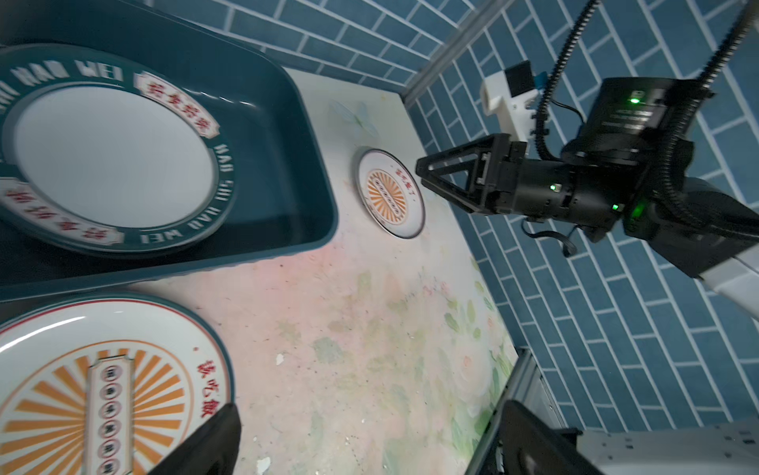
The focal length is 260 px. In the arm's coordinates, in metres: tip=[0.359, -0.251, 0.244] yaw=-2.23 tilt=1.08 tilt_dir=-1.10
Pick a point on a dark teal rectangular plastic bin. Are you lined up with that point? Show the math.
Dark teal rectangular plastic bin: pixel (283, 216)
Spot straight below the gripper: (214, 407)
Error right in the picture ≈ 0.034 m
Error up in the picture ≈ 0.215 m
Picture right, in the arm's axes = (cos(yaw), sin(yaw)) = (cos(-2.23), sin(-2.23)) = (-0.612, -0.790)
Picture up, in the arm's axes = (-sin(yaw), cos(yaw)) = (0.790, -0.612)
Move = error right × picture right + error up × picture up = 0.034 × (-0.612, -0.790) + 0.215 × (0.790, -0.612) = (0.149, -0.158) m
Goal = tip + move = (0.359, -0.251) + (0.149, -0.158) = (0.508, -0.409) m
Length of the move = √(0.149² + (-0.158)²) = 0.217 m
Lined up (within 0.02 m)? 0.217 ≥ 0.02, so no
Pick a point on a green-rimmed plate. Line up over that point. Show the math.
Green-rimmed plate: pixel (117, 164)
Spot straight below the gripper: (214, 407)
Error right in the picture ≈ -0.130 m
Error up in the picture ≈ 0.187 m
Picture right, in the arm's axes = (cos(yaw), sin(yaw)) = (cos(-2.23), sin(-2.23)) = (-0.612, -0.790)
Picture up, in the arm's axes = (-sin(yaw), cos(yaw)) = (0.790, -0.612)
Move = error right × picture right + error up × picture up = -0.130 × (-0.612, -0.790) + 0.187 × (0.790, -0.612) = (0.227, -0.012) m
Goal = tip + move = (0.359, -0.251) + (0.227, -0.012) = (0.586, -0.263) m
Length of the move = √(0.227² + (-0.012)²) = 0.227 m
Lined up to begin with (within 0.02 m)? 0.227 ≥ 0.02, so no
